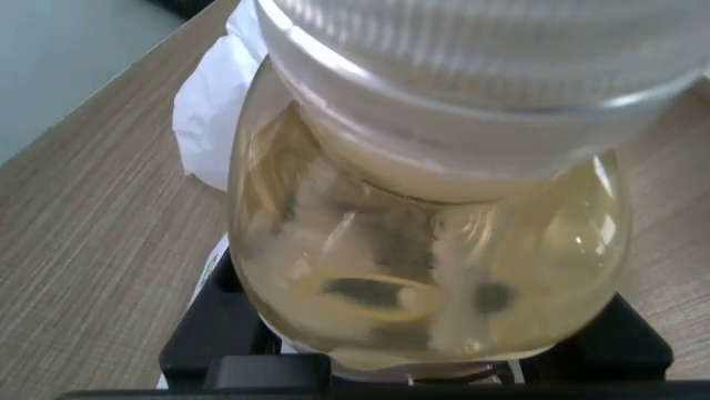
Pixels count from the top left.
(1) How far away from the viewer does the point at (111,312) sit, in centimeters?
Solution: 16.9
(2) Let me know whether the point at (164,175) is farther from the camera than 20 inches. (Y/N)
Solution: N.
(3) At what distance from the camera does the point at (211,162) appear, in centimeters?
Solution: 23.7
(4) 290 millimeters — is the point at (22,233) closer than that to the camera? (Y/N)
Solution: Y.
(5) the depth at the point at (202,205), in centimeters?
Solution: 23.6
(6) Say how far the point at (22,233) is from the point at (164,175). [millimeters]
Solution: 80
